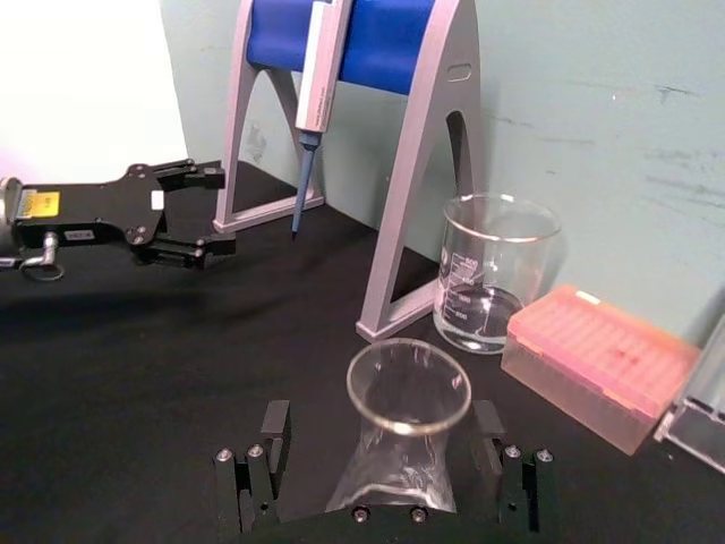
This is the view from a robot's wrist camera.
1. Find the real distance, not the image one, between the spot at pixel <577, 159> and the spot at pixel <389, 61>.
17.4 centimetres
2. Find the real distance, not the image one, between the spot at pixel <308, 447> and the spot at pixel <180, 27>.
87.1 centimetres
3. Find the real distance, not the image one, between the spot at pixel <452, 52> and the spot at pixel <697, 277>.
24.5 centimetres
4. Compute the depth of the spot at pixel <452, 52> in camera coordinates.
31.7 centimetres
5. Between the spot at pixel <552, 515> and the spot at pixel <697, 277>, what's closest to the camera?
the spot at pixel <552, 515>
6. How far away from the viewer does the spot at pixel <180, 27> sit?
86.0 centimetres
